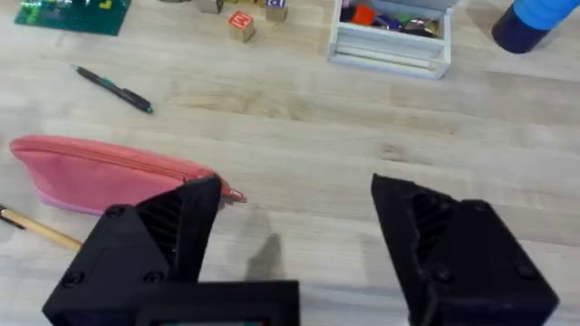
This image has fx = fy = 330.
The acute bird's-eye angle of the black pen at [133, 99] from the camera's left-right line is 30 degrees.
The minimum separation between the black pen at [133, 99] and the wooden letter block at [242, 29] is 16.6 cm.
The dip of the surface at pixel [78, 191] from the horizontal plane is 65 degrees.
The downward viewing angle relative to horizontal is 69 degrees.
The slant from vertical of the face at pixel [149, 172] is 65 degrees.
